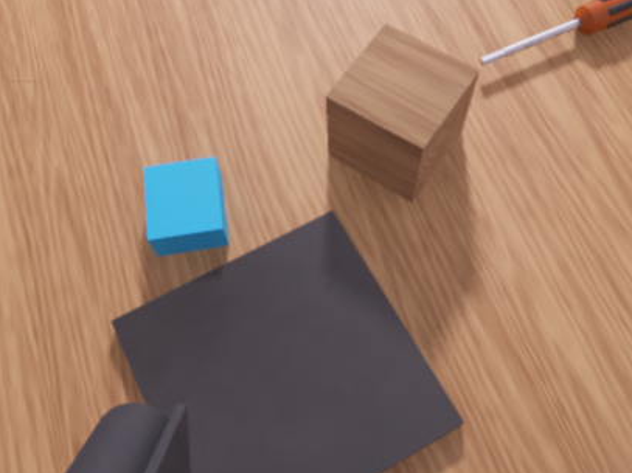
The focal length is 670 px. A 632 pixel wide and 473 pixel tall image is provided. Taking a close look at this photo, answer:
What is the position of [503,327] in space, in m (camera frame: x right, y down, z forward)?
(0.060, 0.029, 0.210)

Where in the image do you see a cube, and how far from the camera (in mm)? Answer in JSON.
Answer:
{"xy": [398, 110], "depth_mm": 204}

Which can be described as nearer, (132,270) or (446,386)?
(446,386)

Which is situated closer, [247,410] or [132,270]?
[247,410]

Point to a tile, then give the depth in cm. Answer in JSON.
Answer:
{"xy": [286, 376], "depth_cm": 20.1}

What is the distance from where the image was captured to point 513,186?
0.23 meters

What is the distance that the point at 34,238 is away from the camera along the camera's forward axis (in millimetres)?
230

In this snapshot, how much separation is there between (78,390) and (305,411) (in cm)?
7.1

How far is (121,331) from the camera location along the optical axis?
0.687 feet

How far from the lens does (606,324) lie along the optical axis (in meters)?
0.21

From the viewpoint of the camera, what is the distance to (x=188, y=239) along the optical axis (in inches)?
8.55

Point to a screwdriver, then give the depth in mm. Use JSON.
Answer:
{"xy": [615, 8], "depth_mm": 248}

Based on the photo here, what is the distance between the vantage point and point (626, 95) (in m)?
0.24

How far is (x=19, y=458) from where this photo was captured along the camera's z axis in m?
0.20

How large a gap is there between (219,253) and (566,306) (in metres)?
0.12

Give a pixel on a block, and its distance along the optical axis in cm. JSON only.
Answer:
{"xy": [185, 207], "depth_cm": 21.7}

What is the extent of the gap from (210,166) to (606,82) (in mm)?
152

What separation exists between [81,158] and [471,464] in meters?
0.17

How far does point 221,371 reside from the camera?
203 millimetres

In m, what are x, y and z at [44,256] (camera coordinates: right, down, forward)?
(-0.092, 0.007, 0.227)
